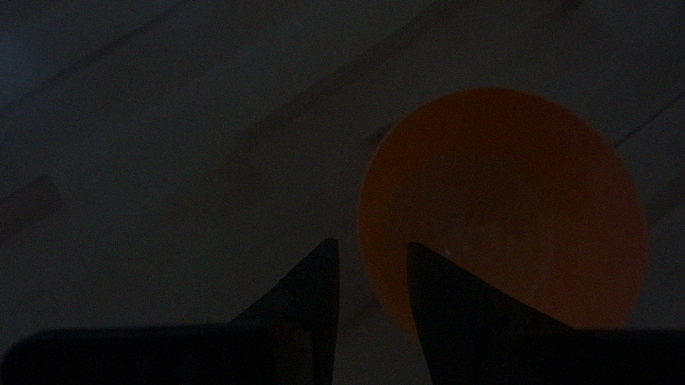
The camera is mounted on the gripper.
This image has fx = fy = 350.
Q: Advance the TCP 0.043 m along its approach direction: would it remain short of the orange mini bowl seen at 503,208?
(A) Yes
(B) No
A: (A) Yes
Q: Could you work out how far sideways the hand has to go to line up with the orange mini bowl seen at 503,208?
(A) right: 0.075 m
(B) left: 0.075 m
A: (A) right: 0.075 m
